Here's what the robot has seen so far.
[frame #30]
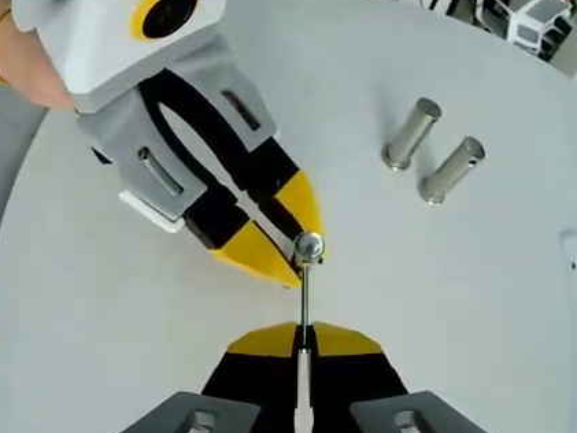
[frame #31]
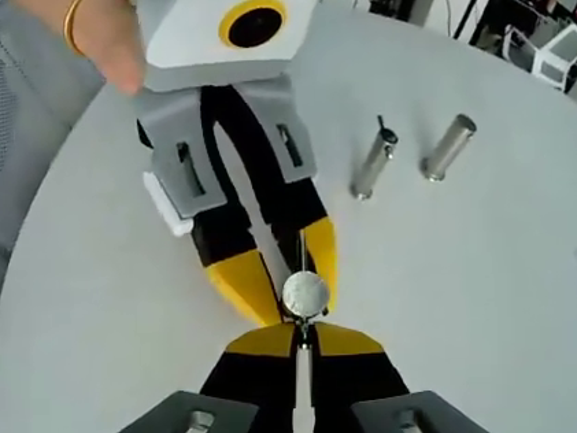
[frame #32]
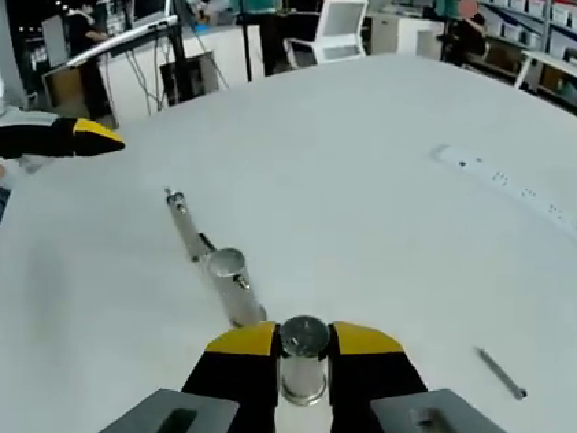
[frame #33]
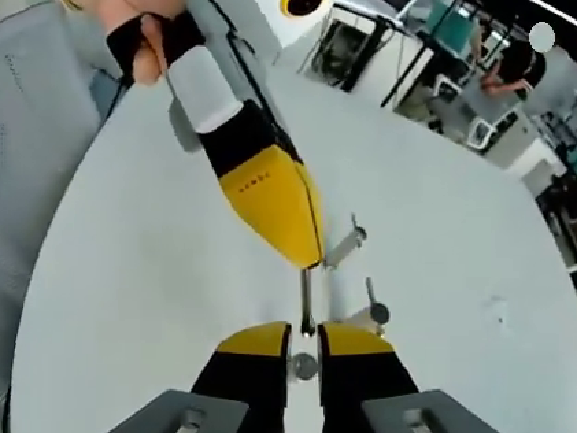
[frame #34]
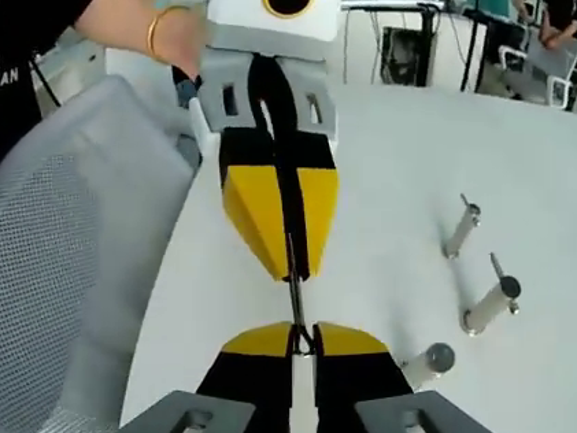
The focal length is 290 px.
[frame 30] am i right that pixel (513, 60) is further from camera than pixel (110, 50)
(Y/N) Y
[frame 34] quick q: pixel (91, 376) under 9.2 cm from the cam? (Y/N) N
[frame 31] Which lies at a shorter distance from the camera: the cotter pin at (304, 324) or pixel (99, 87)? cotter pin at (304, 324)
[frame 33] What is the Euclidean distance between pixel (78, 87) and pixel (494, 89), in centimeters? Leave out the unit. 237
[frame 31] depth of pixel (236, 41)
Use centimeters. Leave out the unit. 9
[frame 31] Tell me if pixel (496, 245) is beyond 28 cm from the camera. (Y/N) N
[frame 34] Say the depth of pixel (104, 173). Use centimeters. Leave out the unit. 26
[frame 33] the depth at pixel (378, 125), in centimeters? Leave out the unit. 52
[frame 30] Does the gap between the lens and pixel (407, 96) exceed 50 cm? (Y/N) N
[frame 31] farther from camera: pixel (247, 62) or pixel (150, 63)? pixel (247, 62)
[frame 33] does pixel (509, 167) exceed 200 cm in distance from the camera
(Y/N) Y
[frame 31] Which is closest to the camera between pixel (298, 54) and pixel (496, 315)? pixel (496, 315)
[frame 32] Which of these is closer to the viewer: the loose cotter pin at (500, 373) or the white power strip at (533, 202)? loose cotter pin
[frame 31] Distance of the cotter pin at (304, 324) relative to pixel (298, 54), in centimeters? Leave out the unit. 30
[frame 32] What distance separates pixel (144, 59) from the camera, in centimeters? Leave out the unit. 148
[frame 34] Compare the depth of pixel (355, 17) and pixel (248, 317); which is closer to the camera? pixel (248, 317)
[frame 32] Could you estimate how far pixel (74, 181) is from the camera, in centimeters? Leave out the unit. 34
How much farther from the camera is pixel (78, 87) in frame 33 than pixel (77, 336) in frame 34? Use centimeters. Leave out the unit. 3
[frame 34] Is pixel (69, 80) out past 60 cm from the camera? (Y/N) Y
